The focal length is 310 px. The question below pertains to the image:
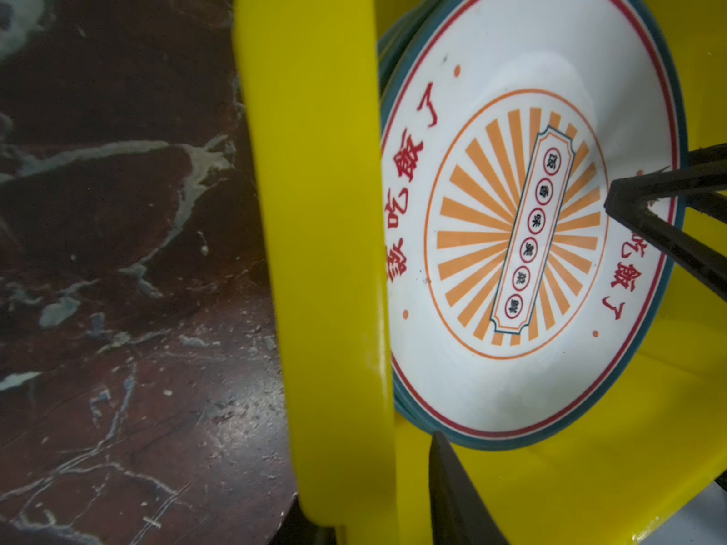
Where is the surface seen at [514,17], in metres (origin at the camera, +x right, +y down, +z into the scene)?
(0.059, -0.092, 0.114)

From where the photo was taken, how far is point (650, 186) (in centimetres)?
12.7

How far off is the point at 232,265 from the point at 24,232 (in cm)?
6.5

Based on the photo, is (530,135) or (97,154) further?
(530,135)

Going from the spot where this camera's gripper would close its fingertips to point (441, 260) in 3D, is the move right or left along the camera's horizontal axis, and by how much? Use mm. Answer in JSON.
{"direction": "right", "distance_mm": 28}

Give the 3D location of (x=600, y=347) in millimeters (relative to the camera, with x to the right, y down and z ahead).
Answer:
(138, 41, 167)

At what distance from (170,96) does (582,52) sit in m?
0.174

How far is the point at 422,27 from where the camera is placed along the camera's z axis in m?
0.101

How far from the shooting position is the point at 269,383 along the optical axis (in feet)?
0.503

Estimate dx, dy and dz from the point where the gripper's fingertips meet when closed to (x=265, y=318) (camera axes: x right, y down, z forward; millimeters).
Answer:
(-52, -31, 53)

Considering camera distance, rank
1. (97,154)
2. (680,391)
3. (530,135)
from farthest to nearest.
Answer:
(680,391) > (530,135) > (97,154)

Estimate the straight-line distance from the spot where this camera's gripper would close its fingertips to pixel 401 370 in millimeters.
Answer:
36

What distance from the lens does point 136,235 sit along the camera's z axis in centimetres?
12.5

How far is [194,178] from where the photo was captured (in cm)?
12.8

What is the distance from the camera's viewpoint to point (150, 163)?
122mm

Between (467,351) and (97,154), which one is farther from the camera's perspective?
(467,351)

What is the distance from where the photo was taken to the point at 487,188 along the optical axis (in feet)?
0.445

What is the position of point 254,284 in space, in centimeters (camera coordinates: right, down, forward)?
(-4.9, 0.5, 14.3)

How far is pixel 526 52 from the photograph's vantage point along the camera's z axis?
12.2 centimetres

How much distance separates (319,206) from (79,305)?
0.122 meters

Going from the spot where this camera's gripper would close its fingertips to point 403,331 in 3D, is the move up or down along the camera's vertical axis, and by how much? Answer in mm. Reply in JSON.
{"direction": "up", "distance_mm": 27}

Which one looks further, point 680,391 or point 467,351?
point 680,391

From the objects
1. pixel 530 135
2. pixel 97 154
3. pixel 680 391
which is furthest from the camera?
pixel 680 391

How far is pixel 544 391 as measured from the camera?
15.8cm

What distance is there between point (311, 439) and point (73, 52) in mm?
140

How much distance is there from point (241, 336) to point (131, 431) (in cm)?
5.5

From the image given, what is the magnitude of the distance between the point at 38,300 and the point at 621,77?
0.260 metres
